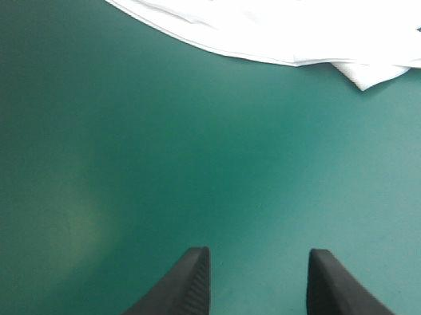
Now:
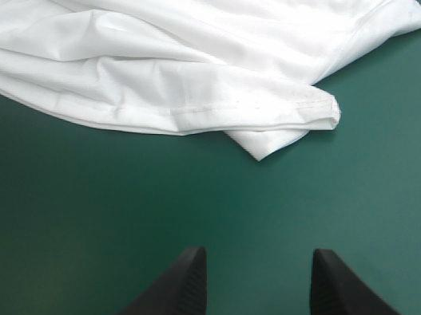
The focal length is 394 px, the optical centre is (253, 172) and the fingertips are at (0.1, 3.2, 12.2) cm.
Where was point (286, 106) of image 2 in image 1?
[392, 45]
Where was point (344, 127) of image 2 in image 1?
out of view
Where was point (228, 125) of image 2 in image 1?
[337, 58]
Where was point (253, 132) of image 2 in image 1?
[359, 65]
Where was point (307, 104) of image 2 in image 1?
[412, 46]
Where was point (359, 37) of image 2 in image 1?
out of view
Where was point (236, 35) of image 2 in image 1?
out of view
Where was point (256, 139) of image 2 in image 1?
[361, 71]
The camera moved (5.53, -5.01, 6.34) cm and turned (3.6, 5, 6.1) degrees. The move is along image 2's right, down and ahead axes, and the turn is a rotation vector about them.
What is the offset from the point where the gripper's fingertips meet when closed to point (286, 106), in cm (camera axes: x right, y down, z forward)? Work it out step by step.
Same point in image 1: (392, 45)
Lens distortion: small
Without the rotation = (392, 45) rotated by (-3.6, -5, -6.1) degrees = (340, 63)
Shift in x = 340 - 286 = 54 px
Pixels from centre = 340 - 253 = 87 px
Depth = (focal length × move right - pixels from centre × move ahead) / shift = (394 × 5.53 - 87 × 6.34) / 54 = (2178.82 - 551.58) / 54 = 1627.24 / 54 = 30.1 cm
Right of the camera = (x - centre x) × depth / focal length = (286 - 253) × 30.1 / 394 = 2.5 cm
Down from the camera = (y - centre y) × depth / focal length = (106 - 172) × 30.1 / 394 = -5.0 cm
From the fingertips = (right, down, depth) - fingertips = (2.5, -5.0, 30.1) - (0.1, 3.2, 12.2) = (2.4, -8.2, 17.9) cm
Between the fingers? no
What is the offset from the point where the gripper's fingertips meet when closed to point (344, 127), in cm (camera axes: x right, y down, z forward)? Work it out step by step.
Same point in image 1: out of view, so can't triangulate
Depth ≈ 31.4 cm
Right of the camera = (x - centre x) × depth / focal length = (344 - 253) × 31.4 / 394 = 7.3 cm
Down from the camera = (y - centre y) × depth / focal length = (127 - 172) × 31.4 / 394 = -3.6 cm
From the fingertips = (right, down, depth) - fingertips = (7.3, -3.6, 31.4) - (0.1, 3.2, 12.2) = (7.2, -6.8, 19.2) cm
Between the fingers? no
